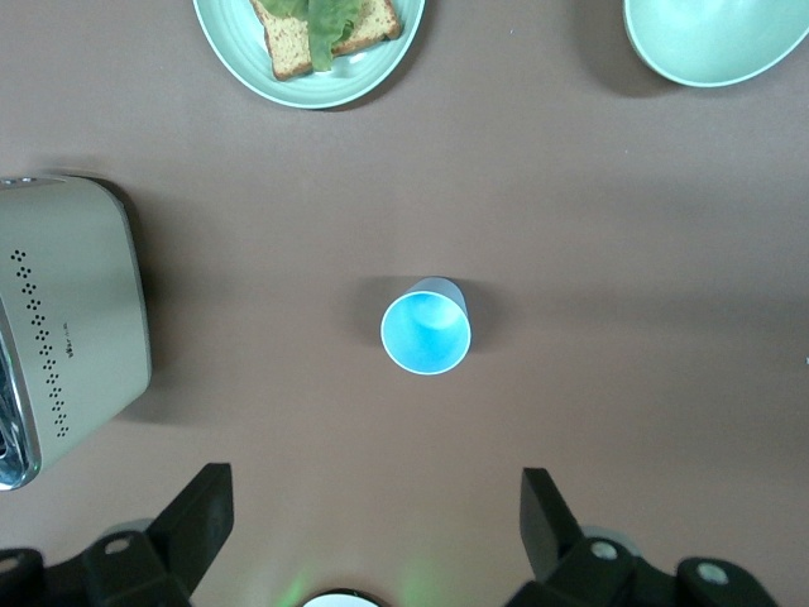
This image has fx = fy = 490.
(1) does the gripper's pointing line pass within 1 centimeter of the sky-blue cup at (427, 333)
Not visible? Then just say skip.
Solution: no
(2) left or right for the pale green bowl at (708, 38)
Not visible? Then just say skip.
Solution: Right for the pale green bowl at (708, 38).
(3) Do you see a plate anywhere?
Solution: yes
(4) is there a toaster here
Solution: yes
